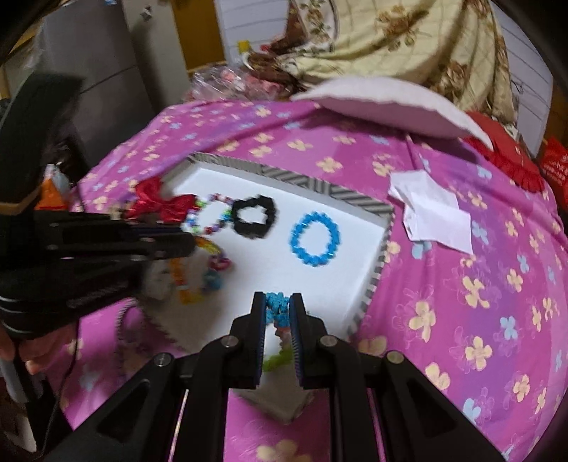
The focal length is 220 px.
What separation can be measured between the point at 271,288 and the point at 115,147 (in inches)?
54.47

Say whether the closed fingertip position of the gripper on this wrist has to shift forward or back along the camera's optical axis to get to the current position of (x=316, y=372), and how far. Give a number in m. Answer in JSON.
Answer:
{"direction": "back", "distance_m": 0.063}

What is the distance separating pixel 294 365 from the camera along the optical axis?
162mm

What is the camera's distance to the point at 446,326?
15.6 centimetres

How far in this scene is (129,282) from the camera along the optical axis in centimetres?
8.1

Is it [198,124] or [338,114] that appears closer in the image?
[338,114]

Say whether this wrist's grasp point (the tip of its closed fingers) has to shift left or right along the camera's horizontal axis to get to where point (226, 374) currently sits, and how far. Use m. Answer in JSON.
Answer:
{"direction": "left", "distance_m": 0.018}

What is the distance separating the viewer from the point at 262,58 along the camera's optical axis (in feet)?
2.204

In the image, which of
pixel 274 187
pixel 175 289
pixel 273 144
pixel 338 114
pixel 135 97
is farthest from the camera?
pixel 135 97

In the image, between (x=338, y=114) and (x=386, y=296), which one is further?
(x=338, y=114)

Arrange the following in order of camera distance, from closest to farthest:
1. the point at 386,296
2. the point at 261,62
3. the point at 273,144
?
the point at 386,296 < the point at 273,144 < the point at 261,62

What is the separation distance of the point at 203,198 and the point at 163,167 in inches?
5.64

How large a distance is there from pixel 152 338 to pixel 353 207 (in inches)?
10.58

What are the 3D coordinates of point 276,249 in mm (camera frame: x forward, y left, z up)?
(237, -3, -7)

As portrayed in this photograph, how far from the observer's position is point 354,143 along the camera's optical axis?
36.9 cm

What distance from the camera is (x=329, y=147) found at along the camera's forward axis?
1.194ft

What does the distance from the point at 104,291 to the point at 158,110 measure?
186.0 cm

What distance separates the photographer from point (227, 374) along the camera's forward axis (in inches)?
2.58

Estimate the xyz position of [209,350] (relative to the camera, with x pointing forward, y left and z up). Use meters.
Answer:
(0.072, 0.024, -0.040)

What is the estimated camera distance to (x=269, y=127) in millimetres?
431

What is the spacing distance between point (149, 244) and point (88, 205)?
16.96 inches

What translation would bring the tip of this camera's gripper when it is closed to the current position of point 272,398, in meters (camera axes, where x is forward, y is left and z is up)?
(0.017, 0.002, -0.091)

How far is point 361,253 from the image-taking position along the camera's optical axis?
0.219m

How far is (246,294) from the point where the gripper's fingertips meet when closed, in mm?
85

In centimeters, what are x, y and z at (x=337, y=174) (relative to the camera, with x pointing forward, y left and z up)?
(31.2, -9.7, 10.5)

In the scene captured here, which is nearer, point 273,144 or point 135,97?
point 273,144

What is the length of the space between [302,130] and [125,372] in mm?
512
